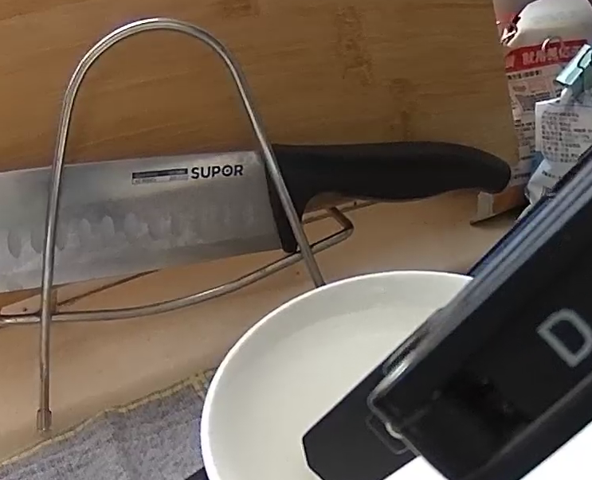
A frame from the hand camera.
how about pixel (259, 414), is it farther than 12 inches from the camera
=> No
Is pixel (52, 357) more distant from the camera than 20 inches?
=> No
Which is nearer to us in this shot, pixel (476, 240) or pixel (1, 276)?
=> pixel (1, 276)
Which of pixel (228, 297) and pixel (279, 232) is at the greater distance from the camera?
=> pixel (228, 297)
Say the depth of pixel (219, 247). Report lengths in inches. Roughly is fine. Leave out the unit.
=> 10
distance pixel (279, 232) and pixel (1, 276)
Report lengths in inches. Roughly is fine. Leave out the unit.
=> 5
Straight-line distance, pixel (52, 357) to pixel (476, 240)? Report lengths in inches. Roughly is fine. Leave out the unit.
=> 10
